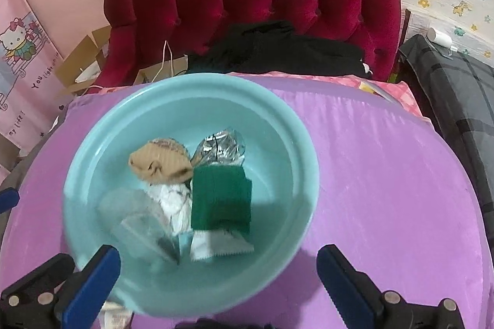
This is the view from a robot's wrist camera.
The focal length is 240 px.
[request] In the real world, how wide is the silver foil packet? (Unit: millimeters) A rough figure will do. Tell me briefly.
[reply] About 37 millimetres.
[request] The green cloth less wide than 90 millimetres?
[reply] yes
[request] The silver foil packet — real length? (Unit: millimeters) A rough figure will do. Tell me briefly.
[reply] I'd say 63 millimetres.
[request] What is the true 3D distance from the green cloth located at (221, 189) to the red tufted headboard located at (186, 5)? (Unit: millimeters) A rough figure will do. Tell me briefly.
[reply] 850 millimetres
